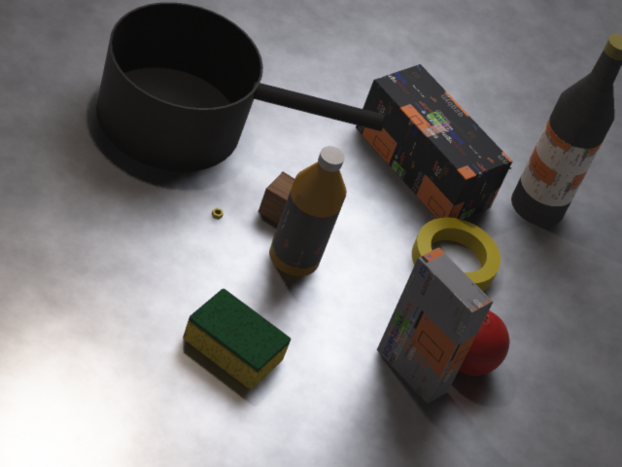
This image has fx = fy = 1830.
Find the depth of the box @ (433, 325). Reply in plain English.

Looks like 2.13m.

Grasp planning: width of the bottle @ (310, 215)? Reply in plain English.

I'd estimate 0.06m.

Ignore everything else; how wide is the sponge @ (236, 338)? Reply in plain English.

The sponge @ (236, 338): about 0.08m.

